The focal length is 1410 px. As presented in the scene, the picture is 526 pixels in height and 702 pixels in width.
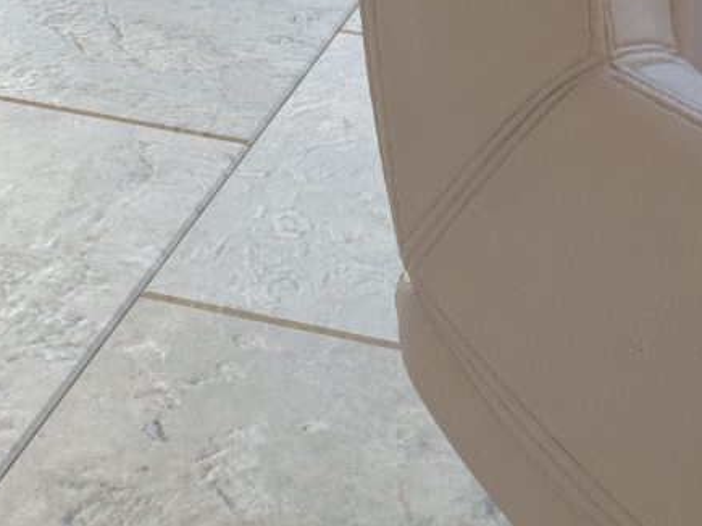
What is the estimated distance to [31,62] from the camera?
1.86 meters

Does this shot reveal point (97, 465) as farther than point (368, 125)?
No

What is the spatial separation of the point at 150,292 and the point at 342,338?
203 mm

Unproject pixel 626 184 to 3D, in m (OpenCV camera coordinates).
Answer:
(0.12, -0.03, 0.64)

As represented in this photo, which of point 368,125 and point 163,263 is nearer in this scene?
point 163,263

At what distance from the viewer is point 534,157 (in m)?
0.69

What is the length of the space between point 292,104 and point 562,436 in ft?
3.79

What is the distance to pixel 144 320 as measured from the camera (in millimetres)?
1375

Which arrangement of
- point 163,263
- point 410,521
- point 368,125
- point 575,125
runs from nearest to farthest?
point 575,125
point 410,521
point 163,263
point 368,125

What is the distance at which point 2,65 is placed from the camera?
1.85 metres

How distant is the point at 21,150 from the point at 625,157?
1132mm

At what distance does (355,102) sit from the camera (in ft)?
5.92

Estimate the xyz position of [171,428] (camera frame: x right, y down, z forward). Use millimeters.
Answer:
(-158, 146, 1233)

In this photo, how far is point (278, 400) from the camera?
1.28m

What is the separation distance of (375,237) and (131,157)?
1.06 ft

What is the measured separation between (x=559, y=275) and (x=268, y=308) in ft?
2.45

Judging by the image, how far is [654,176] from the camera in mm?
629

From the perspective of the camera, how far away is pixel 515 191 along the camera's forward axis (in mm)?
705

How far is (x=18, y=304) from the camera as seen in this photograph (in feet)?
4.55

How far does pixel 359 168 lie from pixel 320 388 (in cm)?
43

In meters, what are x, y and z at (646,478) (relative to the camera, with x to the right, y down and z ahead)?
(0.14, 0.10, 0.65)

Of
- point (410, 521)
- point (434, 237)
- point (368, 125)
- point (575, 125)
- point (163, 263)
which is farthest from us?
point (368, 125)

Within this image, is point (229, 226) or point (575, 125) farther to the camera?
point (229, 226)
